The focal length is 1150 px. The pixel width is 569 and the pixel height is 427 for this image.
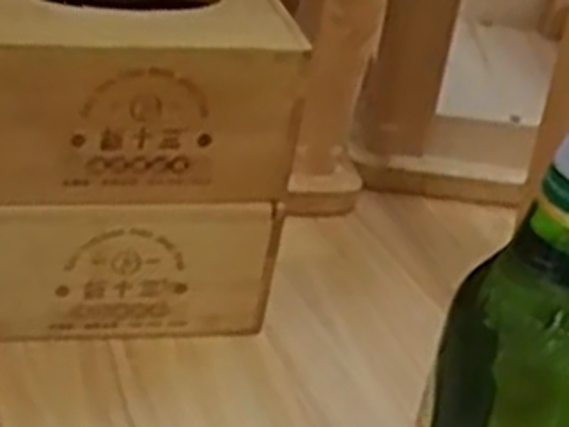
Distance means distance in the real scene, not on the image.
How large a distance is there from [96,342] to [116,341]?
0.010 meters

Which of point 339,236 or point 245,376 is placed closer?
point 245,376

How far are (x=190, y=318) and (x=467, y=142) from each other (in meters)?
0.264

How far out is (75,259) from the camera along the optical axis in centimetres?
56.7

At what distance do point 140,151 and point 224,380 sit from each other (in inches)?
5.11

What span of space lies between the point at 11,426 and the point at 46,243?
0.090 meters

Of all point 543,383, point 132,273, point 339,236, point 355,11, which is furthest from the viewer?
point 339,236

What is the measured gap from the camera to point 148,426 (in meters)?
0.556

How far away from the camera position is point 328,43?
2.255 ft

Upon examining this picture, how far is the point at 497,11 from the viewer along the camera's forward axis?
106.0 centimetres

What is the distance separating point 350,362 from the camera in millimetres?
633

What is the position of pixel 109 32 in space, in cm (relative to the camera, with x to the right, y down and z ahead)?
(-8.5, -8.7, 55.5)

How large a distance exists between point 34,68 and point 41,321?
13.9 centimetres

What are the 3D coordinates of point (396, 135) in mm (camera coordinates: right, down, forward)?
(75, -53, 793)

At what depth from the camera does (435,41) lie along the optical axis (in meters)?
0.755

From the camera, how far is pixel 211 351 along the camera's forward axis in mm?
614

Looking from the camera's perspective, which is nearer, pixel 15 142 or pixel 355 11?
pixel 15 142

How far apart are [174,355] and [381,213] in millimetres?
234

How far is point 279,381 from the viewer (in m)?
0.597

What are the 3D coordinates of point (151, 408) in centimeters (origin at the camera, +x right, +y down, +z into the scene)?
(-6.6, 9.7, 56.8)

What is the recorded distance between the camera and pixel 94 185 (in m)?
0.553

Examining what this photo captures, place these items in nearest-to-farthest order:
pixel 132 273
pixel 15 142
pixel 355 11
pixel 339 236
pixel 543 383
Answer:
pixel 543 383, pixel 15 142, pixel 132 273, pixel 355 11, pixel 339 236

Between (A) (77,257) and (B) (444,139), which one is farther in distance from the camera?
(B) (444,139)
